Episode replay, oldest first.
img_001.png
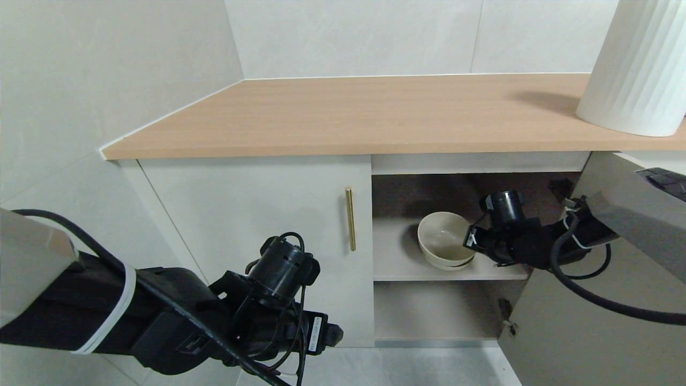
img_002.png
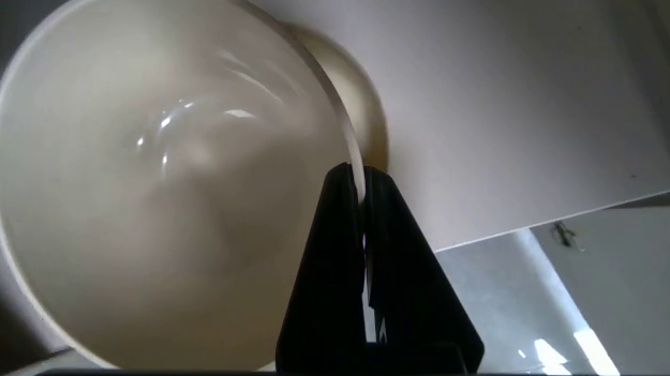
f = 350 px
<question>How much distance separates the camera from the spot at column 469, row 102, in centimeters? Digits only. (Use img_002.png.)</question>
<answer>17.4</answer>
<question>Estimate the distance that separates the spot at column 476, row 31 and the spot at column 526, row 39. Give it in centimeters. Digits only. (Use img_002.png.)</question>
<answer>2.4</answer>
